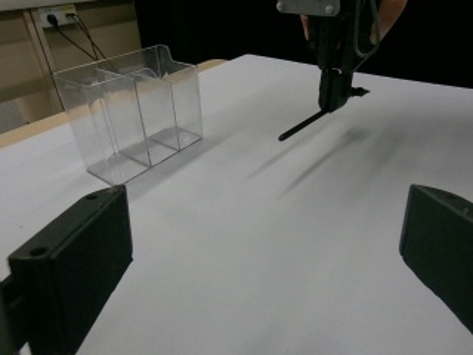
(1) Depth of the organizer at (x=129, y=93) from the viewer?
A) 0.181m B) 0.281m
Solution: B)
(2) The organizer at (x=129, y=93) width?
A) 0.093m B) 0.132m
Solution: B)
